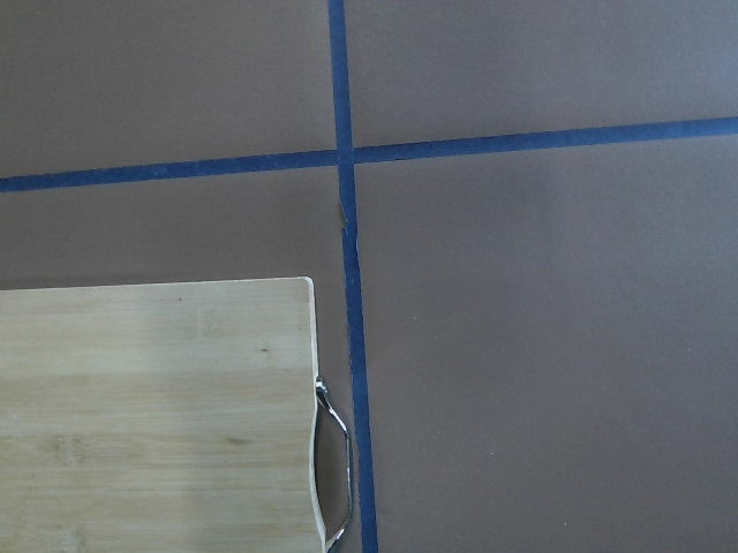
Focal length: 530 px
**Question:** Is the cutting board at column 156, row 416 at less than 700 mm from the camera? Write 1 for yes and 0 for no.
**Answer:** 1

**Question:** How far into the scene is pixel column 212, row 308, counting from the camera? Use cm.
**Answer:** 33.1 cm

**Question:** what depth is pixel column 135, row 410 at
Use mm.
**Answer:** 332 mm

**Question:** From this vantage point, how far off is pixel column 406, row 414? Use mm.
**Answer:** 336 mm

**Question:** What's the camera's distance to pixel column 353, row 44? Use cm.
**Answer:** 33.7 cm

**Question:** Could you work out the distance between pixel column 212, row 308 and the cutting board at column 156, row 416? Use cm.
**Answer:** 7.6 cm

